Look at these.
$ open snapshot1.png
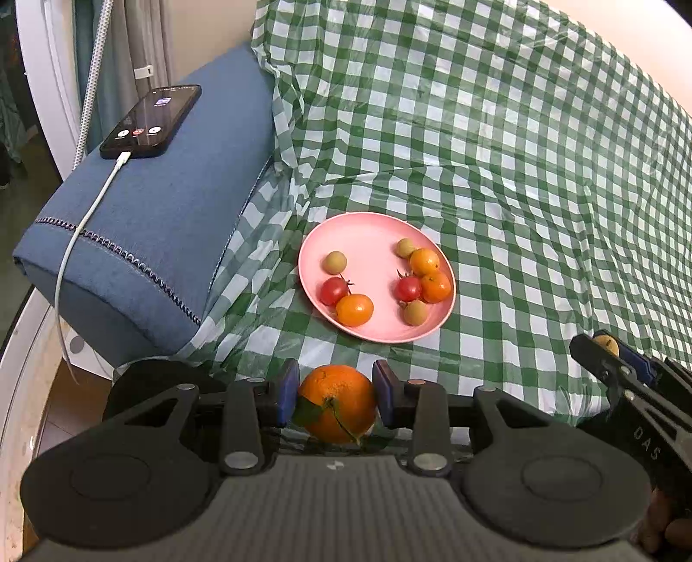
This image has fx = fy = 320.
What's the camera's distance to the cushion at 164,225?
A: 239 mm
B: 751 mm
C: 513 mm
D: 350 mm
A
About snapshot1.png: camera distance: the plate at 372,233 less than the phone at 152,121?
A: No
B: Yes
A
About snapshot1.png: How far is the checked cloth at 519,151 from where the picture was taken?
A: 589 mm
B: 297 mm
A
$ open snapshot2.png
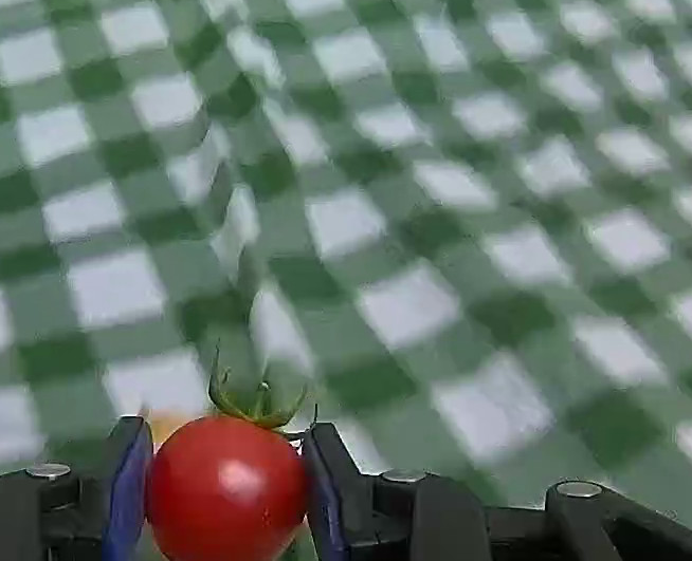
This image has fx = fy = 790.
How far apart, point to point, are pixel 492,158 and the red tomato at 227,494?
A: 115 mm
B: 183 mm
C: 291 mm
C
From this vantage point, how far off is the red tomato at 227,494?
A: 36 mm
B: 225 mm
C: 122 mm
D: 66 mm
C
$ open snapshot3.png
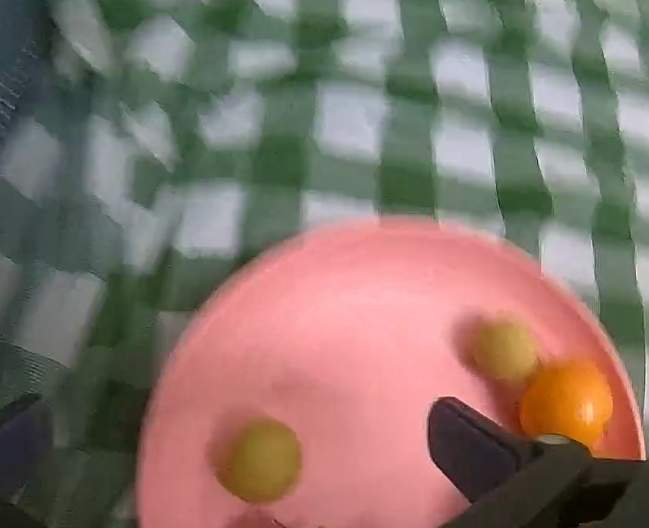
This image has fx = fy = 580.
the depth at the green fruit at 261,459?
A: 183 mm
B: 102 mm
A
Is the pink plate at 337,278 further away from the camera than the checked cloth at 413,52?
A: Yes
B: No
B
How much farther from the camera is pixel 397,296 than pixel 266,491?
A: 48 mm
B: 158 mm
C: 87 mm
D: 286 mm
A
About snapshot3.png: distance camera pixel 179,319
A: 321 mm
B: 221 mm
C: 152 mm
B
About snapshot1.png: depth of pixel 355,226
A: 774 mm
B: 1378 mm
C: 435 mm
C
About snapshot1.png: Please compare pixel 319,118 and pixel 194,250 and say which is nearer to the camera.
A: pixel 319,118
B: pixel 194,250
B
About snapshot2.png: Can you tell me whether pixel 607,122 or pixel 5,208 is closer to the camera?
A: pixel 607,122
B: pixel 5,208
B
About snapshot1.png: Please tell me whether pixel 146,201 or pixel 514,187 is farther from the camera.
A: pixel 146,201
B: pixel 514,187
B
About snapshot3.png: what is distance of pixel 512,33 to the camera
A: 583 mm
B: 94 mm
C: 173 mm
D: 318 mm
D
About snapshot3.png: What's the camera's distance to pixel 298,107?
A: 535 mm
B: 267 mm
B
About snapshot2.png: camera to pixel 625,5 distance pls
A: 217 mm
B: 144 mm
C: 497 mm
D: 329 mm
C
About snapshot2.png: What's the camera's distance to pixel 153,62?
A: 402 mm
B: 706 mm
A
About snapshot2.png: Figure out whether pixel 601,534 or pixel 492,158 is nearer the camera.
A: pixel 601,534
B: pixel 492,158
A
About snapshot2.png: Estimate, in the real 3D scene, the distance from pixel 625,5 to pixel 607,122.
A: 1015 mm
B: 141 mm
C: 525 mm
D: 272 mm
B
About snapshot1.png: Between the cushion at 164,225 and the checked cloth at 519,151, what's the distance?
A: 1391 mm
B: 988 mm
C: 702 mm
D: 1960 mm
C
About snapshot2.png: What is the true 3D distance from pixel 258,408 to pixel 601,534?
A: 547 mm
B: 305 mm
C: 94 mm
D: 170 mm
D
